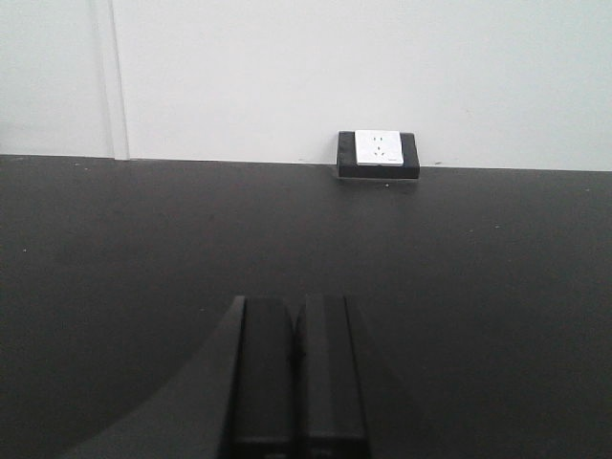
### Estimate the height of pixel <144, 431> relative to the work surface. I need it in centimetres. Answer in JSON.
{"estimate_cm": 20.1}

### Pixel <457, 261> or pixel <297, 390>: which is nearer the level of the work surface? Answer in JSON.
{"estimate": "pixel <457, 261>"}

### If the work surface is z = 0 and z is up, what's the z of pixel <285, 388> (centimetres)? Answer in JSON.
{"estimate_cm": 19.4}

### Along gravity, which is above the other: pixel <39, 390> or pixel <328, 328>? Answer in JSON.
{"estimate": "pixel <328, 328>"}

